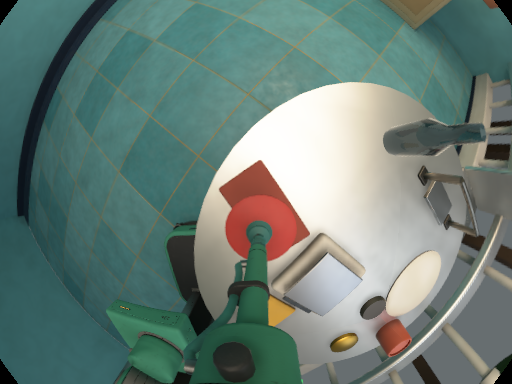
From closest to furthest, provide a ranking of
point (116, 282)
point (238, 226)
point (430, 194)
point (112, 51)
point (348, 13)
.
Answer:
point (238, 226) < point (430, 194) < point (348, 13) < point (112, 51) < point (116, 282)

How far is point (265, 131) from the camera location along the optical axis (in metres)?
0.345

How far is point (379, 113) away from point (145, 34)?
1827 millimetres

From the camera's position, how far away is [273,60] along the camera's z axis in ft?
3.260

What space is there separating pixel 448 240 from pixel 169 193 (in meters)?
1.477

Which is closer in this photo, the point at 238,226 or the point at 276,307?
the point at 238,226

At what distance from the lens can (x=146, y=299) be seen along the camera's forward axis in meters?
1.325

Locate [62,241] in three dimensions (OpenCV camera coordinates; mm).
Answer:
(-2429, 621, 1325)

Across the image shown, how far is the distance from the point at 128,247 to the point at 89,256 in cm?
74.0

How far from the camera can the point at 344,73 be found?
0.980m

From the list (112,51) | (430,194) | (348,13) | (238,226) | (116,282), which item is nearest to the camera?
(238,226)

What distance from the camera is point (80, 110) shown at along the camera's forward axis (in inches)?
42.62

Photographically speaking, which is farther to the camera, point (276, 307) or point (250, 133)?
point (276, 307)

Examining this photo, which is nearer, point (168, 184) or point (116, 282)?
point (168, 184)

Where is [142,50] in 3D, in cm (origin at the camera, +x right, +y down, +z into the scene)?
(-93.7, -116.9, 99.4)

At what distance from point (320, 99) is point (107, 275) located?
7.224ft

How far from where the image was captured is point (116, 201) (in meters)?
1.187

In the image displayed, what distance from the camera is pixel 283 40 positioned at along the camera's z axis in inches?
37.91

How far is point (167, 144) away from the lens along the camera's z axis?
110.6 centimetres

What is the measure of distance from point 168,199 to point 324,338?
3.848 ft

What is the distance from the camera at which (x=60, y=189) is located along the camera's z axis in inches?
47.92

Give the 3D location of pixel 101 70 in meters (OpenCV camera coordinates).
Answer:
(-1.455, -1.145, 1.019)

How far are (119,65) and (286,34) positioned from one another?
1.403 m
